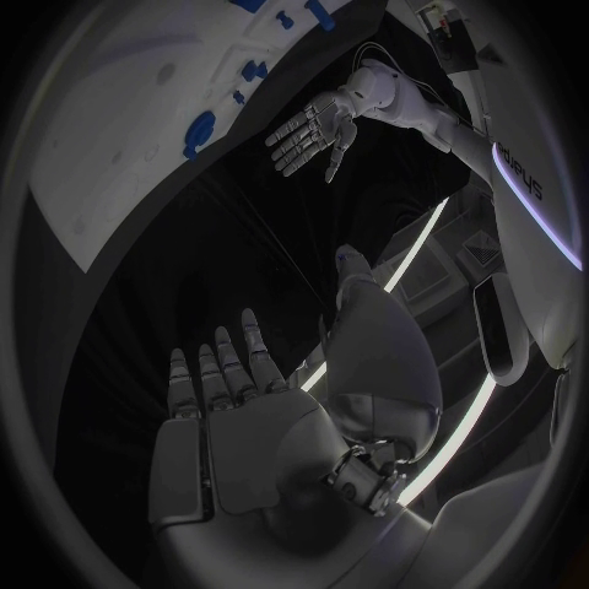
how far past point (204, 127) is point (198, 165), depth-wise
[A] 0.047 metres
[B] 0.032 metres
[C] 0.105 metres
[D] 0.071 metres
C
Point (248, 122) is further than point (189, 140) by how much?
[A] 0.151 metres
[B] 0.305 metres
A
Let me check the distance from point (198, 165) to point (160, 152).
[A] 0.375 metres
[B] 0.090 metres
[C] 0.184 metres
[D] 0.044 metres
C
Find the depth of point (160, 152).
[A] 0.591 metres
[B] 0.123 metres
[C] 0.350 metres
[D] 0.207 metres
B
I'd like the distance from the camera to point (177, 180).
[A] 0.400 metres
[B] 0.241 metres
B
